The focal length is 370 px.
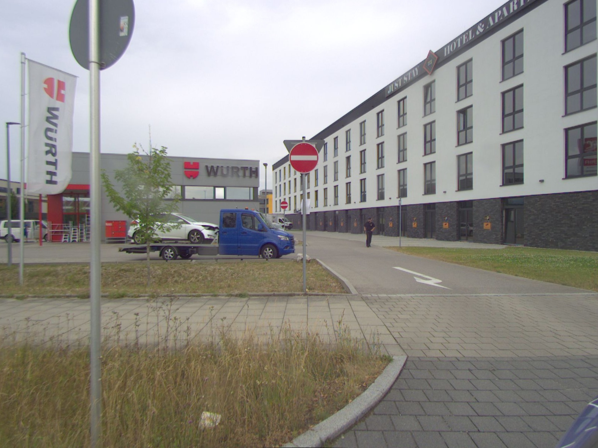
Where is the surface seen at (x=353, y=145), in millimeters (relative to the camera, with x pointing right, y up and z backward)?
(6568, 9089, -44380)

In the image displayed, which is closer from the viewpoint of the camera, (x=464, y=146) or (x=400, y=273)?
(x=400, y=273)

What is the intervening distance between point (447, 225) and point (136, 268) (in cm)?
2232

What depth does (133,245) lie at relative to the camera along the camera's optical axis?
16.8 metres

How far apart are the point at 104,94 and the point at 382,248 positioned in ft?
63.6

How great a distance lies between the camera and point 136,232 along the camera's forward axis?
1240 centimetres

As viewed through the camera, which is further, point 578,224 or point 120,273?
point 578,224

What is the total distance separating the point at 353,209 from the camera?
44669 millimetres

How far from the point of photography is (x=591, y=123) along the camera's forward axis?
18288 millimetres

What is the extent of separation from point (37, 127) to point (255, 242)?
8.59 m

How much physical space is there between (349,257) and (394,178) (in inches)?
832

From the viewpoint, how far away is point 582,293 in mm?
6705

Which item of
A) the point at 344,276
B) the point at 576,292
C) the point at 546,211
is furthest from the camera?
the point at 546,211

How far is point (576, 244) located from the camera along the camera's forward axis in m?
18.7

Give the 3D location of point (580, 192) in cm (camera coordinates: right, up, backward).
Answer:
(1413, 154, -1849)

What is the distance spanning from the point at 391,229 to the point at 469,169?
11174 mm

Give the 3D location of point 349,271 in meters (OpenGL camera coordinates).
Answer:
(1.45, -1.30, -10.60)

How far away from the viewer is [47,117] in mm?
11827

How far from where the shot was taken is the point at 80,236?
32240mm

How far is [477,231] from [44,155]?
24.5 meters

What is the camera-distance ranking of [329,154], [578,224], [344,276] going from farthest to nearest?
[329,154]
[578,224]
[344,276]

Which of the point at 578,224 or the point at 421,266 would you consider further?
the point at 578,224

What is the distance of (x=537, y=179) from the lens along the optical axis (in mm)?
20805
